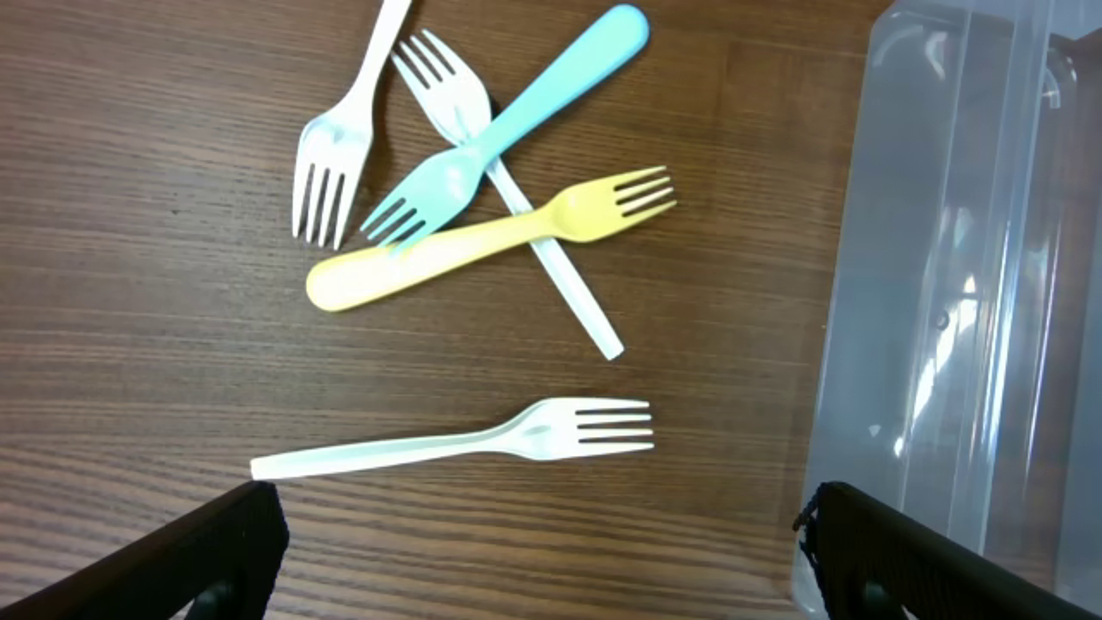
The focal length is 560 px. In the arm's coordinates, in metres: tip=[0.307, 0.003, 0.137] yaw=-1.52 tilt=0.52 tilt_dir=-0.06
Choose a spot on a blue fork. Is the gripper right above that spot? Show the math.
Blue fork: at (515, 114)
Going straight down, the gripper lands at: (526, 410)
Error right in the image ≈ -0.007 m
Error up in the image ≈ 0.125 m
Image right, in the arm's axes = (cos(yaw), sin(yaw)) = (cos(-1.52), sin(-1.52)) = (0.051, -0.999)
Image up, in the arm's axes = (-sin(yaw), cos(yaw)) = (0.999, 0.051)
Move = error right * image right + error up * image up = -0.007 * (0.051, -0.999) + 0.125 * (0.999, 0.051) = (0.125, 0.013) m
Goal = tip + move = (0.307, 0.003) + (0.125, 0.013) = (0.432, 0.016) m
Distance to move = sqrt(0.125^2 + 0.013^2) = 0.126 m
Lined up (within 0.02 m)? 0.126 >= 0.02, so no
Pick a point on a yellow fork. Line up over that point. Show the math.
Yellow fork: at (491, 236)
Going straight down, the gripper lands at: (526, 410)
Error right in the image ≈ -0.016 m
Error up in the image ≈ 0.073 m
Image right, in the arm's axes = (cos(yaw), sin(yaw)) = (cos(-1.52), sin(-1.52)) = (0.051, -0.999)
Image up, in the arm's axes = (-sin(yaw), cos(yaw)) = (0.999, 0.051)
Move = error right * image right + error up * image up = -0.016 * (0.051, -0.999) + 0.073 * (0.999, 0.051) = (0.072, 0.020) m
Goal = tip + move = (0.307, 0.003) + (0.072, 0.020) = (0.379, 0.023) m
Distance to move = sqrt(0.072^2 + 0.020^2) = 0.075 m
Lined up before moving (within 0.02 m)? 0.075 >= 0.02, so no
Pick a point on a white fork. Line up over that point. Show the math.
White fork: at (457, 443)
Going straight down, the gripper lands at: (526, 410)
Error right in the image ≈ -0.030 m
Error up in the image ≈ -0.014 m
Image right, in the arm's axes = (cos(yaw), sin(yaw)) = (cos(-1.52), sin(-1.52)) = (0.051, -0.999)
Image up, in the arm's axes = (-sin(yaw), cos(yaw)) = (0.999, 0.051)
Move = error right * image right + error up * image up = -0.030 * (0.051, -0.999) + (-0.014) * (0.999, 0.051) = (-0.016, 0.029) m
Goal = tip + move = (0.307, 0.003) + (-0.016, 0.029) = (0.291, 0.032) m
Distance to move = sqrt((-0.016)^2 + 0.029^2) = 0.033 m
Lined up before moving (within 0.02 m)? 0.033 >= 0.02, so no
